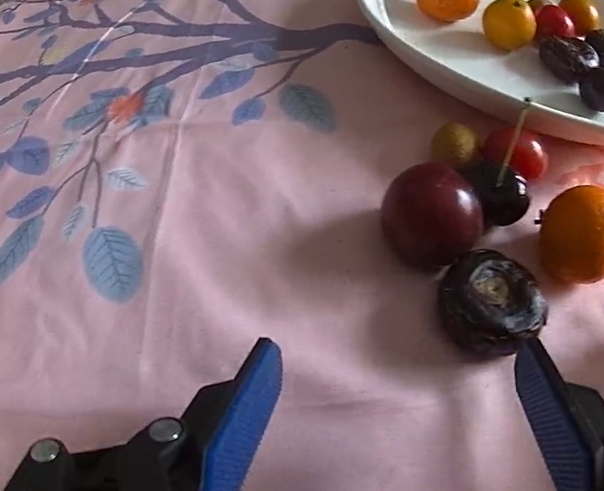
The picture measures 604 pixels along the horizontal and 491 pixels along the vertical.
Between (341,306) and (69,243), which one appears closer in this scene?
(341,306)

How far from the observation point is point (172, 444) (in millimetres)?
77

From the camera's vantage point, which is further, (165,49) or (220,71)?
(165,49)

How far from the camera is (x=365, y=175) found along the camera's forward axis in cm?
20.1

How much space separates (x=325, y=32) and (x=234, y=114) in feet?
0.313

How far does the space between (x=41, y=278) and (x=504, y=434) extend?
20.1 cm

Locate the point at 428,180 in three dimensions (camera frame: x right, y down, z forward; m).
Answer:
(0.046, -0.024, 0.155)

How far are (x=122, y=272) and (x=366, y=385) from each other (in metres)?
0.109

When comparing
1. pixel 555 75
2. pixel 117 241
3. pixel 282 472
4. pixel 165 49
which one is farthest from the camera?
pixel 165 49

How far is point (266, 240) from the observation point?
0.601 ft

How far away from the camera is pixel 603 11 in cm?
27.1

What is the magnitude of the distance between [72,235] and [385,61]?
0.657 ft

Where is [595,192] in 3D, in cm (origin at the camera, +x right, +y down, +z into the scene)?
(11.3, -2.0, 14.4)

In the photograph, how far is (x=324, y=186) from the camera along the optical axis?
0.649ft

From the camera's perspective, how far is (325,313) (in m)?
0.163

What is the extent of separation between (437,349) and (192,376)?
89mm

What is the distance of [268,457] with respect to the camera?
134mm

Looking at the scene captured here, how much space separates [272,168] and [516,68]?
0.166m

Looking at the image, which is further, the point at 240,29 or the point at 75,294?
the point at 240,29

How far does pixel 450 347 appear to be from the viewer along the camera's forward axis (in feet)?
0.495

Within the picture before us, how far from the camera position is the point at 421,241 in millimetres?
153

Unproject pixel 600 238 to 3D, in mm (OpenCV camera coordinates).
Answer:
(109, -2, 137)

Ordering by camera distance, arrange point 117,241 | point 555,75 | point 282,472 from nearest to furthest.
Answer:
point 282,472, point 117,241, point 555,75
